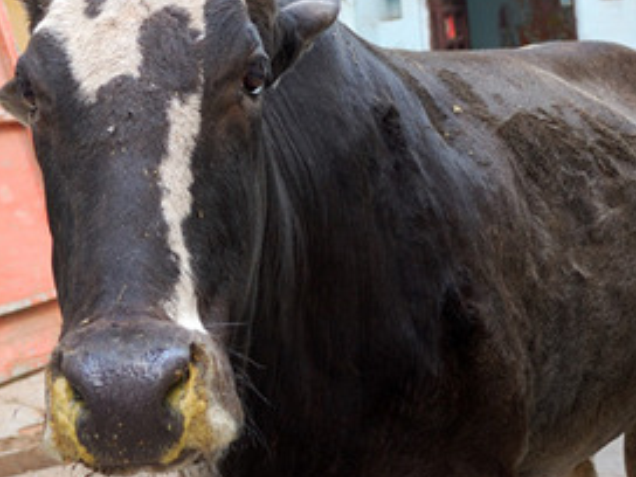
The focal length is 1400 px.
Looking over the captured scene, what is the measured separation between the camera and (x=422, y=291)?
9.13 feet

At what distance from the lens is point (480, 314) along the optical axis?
2.83 m

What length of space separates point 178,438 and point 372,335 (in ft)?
2.90

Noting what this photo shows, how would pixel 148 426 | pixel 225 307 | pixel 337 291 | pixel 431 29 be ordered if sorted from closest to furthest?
pixel 148 426, pixel 225 307, pixel 337 291, pixel 431 29

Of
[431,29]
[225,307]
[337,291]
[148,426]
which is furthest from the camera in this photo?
[431,29]

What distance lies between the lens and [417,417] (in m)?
2.76

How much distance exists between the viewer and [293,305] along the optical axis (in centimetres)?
261

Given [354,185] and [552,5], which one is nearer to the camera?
[354,185]

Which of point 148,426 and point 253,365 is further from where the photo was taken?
point 253,365

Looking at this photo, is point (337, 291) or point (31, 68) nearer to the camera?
point (31, 68)

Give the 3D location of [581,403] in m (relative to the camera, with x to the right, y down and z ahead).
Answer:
(0.61, 0.39, 3.40)

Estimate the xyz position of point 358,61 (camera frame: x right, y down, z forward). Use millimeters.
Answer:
(84, -367, 2924)

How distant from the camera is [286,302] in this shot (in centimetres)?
257

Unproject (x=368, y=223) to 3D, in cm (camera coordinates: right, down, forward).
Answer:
(10, -3, 275)

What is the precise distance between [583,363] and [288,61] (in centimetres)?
126

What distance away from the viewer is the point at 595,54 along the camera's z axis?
4.73 metres

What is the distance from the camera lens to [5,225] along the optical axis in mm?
7263

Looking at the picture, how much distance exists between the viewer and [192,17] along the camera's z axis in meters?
2.22

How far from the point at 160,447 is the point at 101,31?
70 centimetres

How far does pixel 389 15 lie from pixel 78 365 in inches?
428

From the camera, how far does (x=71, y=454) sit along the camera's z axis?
1911 millimetres

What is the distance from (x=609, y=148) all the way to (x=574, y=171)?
32 cm

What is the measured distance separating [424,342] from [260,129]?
2.11 feet
